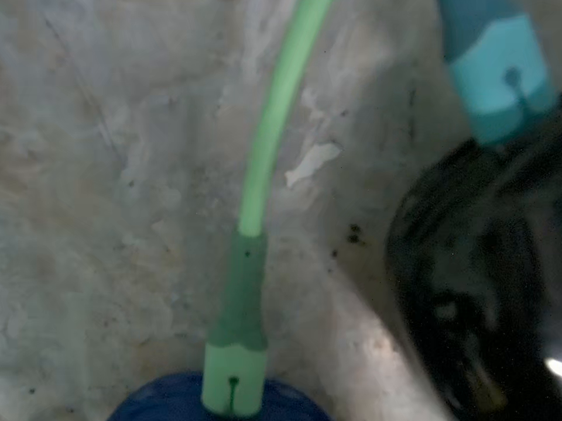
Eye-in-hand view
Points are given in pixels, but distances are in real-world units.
Point x=164, y=280 and point x=194, y=400 sit about 2.5 cm from each other.
Point x=164, y=280 sits 8.5 cm from the camera.
The depth of point x=194, y=400 is 7.8 cm.
Looking through the camera, point x=212, y=42 is about 7.7 cm away.
The distance between the camera and point x=285, y=12 comes out to 7.7 cm.
